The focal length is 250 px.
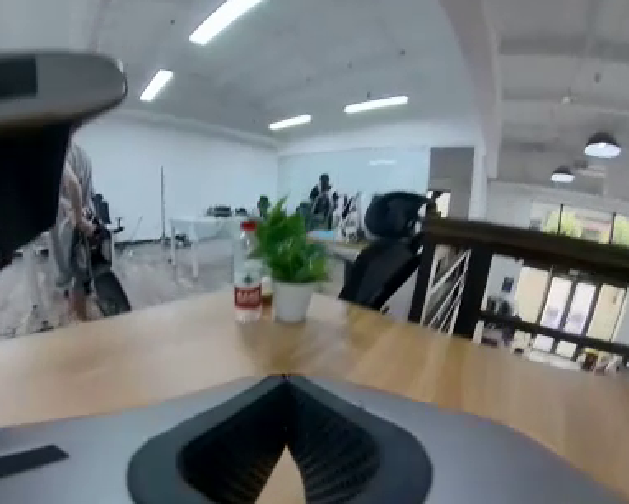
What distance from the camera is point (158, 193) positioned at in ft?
16.55

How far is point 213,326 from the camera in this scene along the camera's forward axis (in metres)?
0.52

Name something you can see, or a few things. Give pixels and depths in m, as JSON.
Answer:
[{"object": "little potted plant", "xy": [292, 269], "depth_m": 0.559}, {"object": "bottle", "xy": [249, 285], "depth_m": 0.538}]

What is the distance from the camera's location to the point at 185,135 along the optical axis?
528.5 cm

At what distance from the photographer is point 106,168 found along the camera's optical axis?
4098mm

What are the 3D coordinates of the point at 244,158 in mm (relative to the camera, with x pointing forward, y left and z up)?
(6436, 1886, 2577)

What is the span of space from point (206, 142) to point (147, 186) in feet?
6.18

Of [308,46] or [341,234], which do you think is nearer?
[341,234]

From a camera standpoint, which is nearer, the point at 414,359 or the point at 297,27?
the point at 414,359

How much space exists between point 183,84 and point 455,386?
22.089ft

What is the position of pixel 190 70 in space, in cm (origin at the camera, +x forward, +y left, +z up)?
(405.1, 244.4, 376.5)

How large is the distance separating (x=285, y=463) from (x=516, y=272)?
9236mm

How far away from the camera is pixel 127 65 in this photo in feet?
10.95

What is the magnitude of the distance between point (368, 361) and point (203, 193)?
247.07 inches

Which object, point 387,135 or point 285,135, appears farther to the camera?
point 285,135

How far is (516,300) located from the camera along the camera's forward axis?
6.89 meters

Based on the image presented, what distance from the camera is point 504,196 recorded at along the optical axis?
5.79 m

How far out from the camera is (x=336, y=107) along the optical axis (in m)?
5.85
